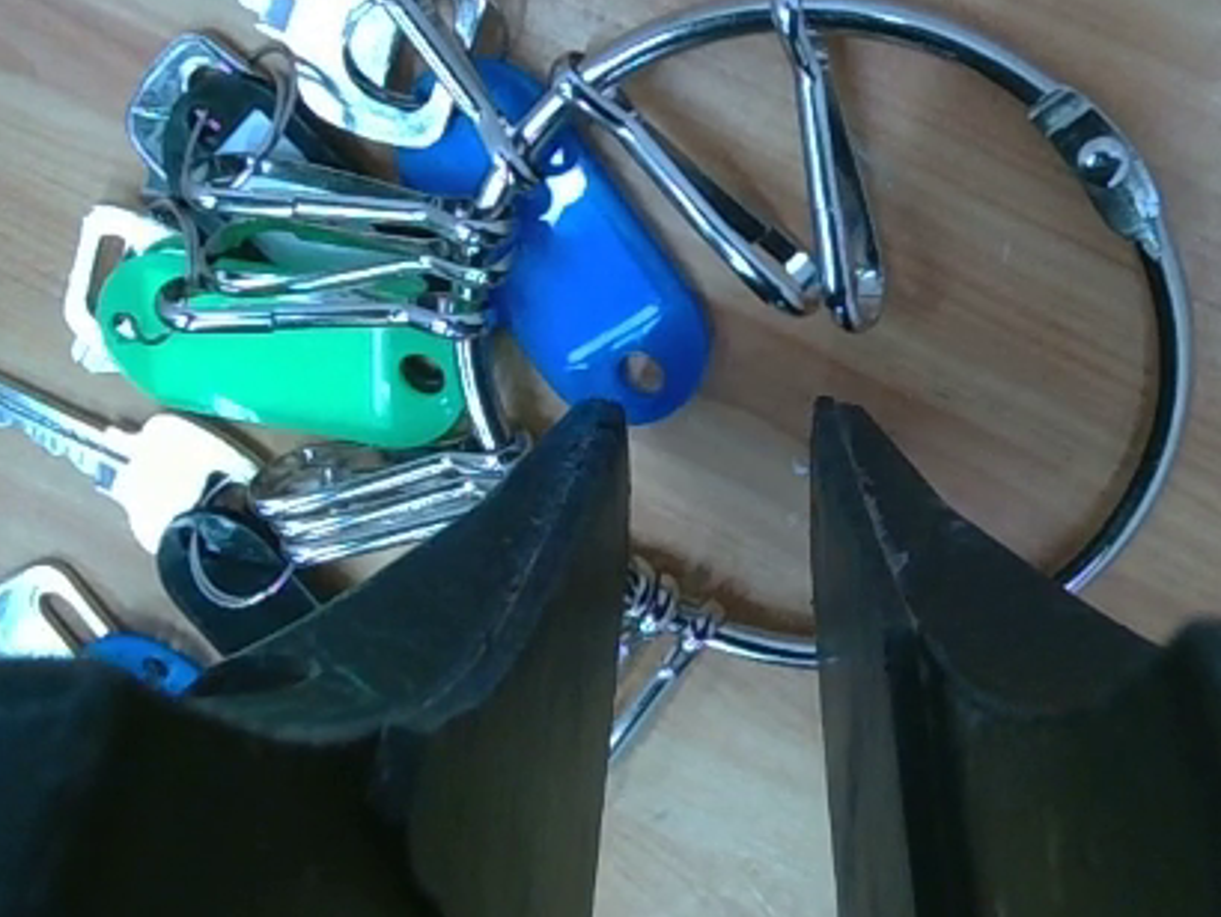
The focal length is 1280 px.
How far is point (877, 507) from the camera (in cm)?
10.6
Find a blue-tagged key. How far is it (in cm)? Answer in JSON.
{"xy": [606, 314], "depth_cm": 15.0}
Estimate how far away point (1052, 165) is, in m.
0.137
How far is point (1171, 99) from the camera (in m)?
0.132
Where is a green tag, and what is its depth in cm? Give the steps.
Location: (349, 382)
Endpoints: (100, 301), (454, 424)
Size in the image = √((454 - 100)² + (424 - 301)²) = 375 px
Actual size ≈ 4.8 cm
Depth = focal length · actual size / size in the image = 1280 · 4.8 / 375 = 16.4 cm
